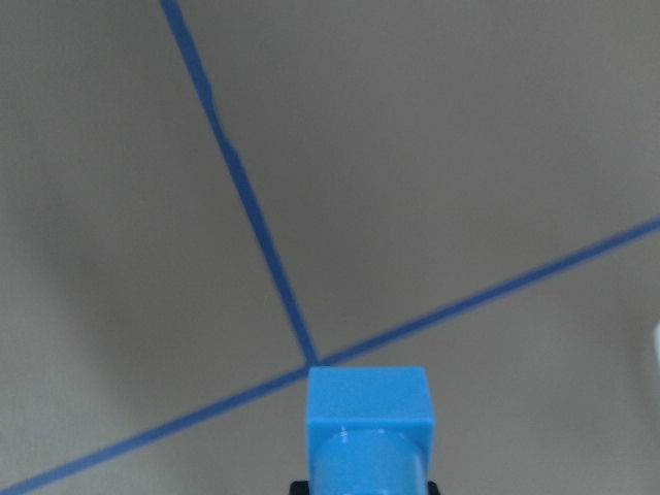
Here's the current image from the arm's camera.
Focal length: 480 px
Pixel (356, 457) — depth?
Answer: Approx. 0.134 metres.
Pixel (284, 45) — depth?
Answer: Approx. 0.293 metres.
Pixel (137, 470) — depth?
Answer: Approx. 0.353 metres.
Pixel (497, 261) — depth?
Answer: Approx. 0.354 metres.
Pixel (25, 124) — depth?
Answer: Approx. 0.283 metres.
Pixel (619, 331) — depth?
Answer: Approx. 0.384 metres.
